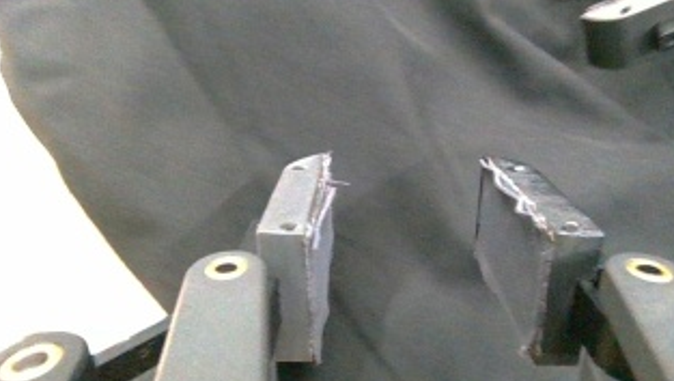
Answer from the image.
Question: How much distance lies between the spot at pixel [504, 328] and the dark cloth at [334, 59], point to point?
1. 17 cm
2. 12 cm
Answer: 2.

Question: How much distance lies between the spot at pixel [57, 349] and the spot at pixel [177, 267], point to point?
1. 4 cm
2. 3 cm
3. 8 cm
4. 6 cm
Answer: 3.

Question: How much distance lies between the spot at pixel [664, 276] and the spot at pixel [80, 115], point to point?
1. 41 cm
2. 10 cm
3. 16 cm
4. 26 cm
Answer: 3.

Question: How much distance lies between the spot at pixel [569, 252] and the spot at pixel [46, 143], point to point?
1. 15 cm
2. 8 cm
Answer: 1.

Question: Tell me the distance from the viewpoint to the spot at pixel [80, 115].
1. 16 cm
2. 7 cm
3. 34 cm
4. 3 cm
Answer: 1.

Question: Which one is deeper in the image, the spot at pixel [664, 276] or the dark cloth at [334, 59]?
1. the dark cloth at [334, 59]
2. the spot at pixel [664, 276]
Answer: 1.

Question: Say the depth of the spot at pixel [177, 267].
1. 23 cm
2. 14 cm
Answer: 2.

